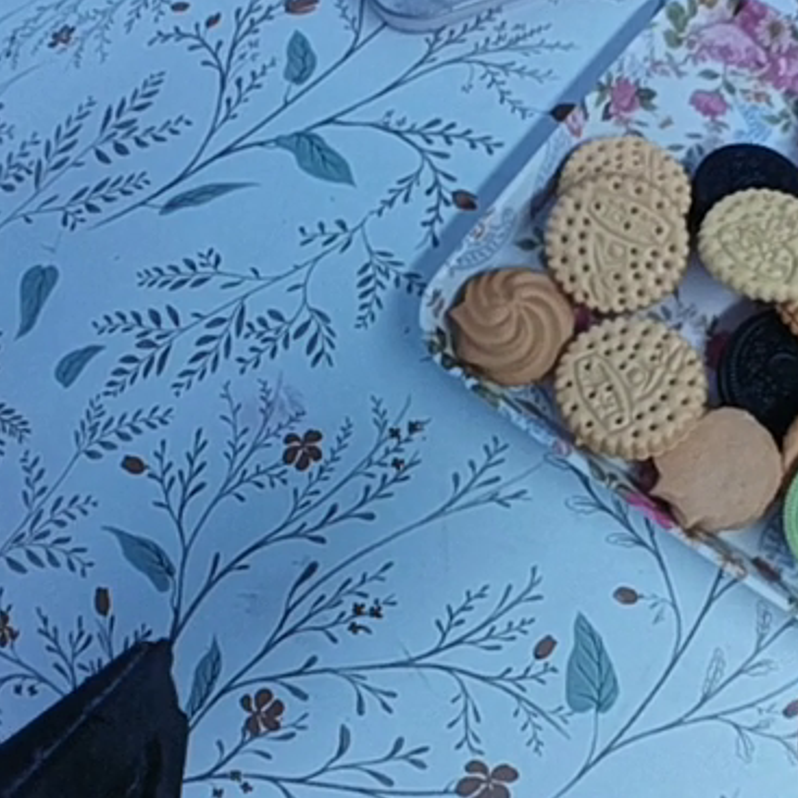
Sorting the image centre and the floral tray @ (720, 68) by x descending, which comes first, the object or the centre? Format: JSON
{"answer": "the object"}

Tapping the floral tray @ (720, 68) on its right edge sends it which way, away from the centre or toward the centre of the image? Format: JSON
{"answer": "toward the centre"}

